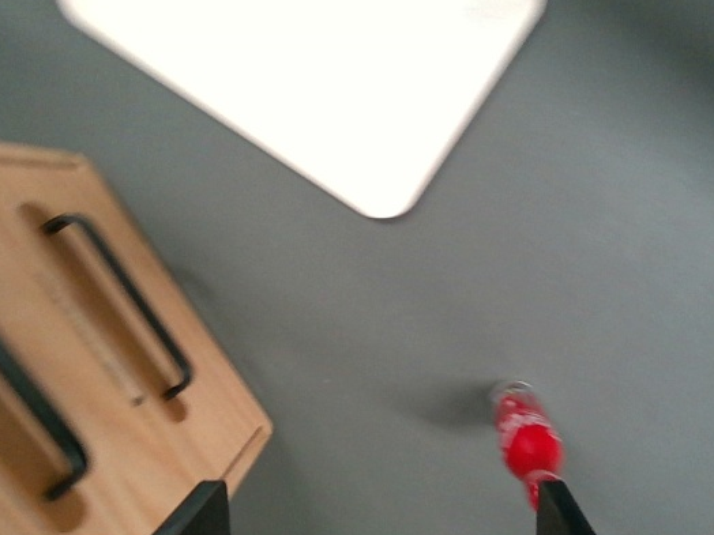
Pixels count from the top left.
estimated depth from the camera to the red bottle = 44.6 centimeters.
